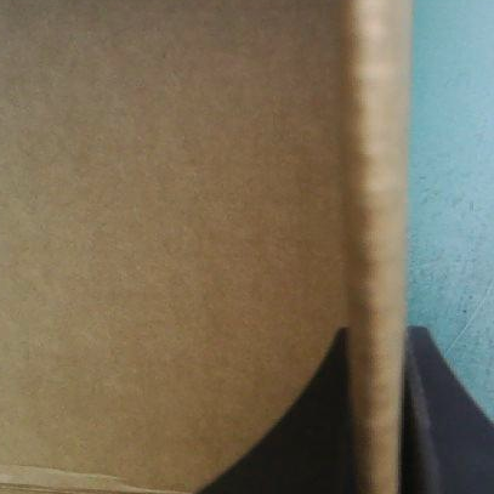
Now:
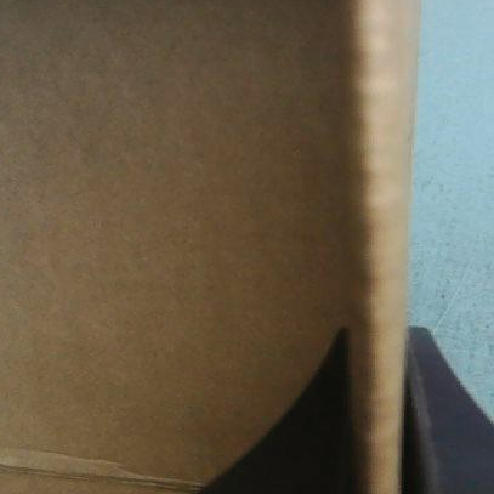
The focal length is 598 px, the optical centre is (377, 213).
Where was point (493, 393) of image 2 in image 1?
out of view
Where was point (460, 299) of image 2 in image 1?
[481, 315]
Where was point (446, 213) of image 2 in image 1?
[474, 229]
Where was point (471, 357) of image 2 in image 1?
[487, 373]
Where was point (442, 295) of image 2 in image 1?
[463, 310]
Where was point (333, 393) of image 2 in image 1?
on the gripper
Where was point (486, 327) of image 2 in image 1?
out of view
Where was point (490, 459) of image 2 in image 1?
on the gripper
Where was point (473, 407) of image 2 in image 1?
on the gripper
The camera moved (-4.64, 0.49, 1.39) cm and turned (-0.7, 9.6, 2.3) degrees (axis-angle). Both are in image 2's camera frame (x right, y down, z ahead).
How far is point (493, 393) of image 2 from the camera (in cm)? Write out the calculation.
Same point in image 1: out of view, so can't triangulate
Depth ≈ 34.5 cm
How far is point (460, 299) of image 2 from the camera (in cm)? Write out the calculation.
Same point in image 1: (481, 315)
Lens distortion: small
Without the rotation = (481, 315) rotated by (0.7, -9.6, -2.3) degrees = (383, 304)
Disparity in x = 383 − 460 = -77 px
Pixels from centre = 383 − 377 = 6 px
Depth = (focal length × move right − pixels from centre × move ahead) / disparity = (598 × (-4.64) − 6 × 1.39) / (-77) = (-2774.72 − 8.34) / (-77) = -2783.06 / (-77) = 36.1 cm
